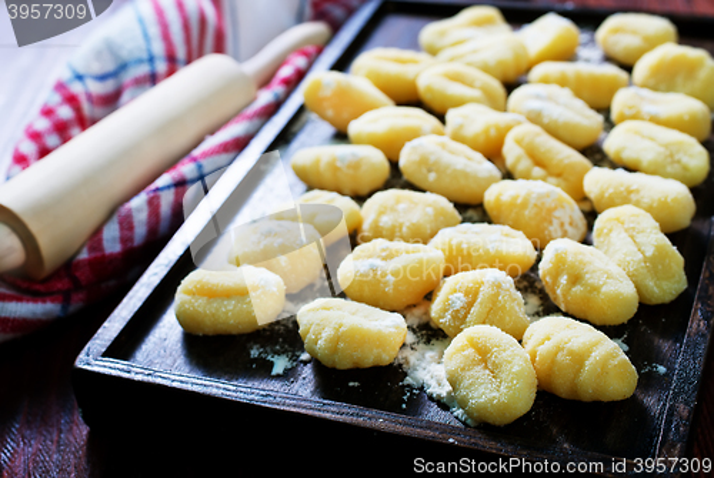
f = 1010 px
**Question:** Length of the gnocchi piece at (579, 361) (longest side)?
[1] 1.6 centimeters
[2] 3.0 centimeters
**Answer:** 2

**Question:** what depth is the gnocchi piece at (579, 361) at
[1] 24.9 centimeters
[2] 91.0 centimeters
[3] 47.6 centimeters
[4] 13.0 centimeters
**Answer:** 1

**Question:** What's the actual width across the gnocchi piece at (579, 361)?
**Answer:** 1.9 centimeters

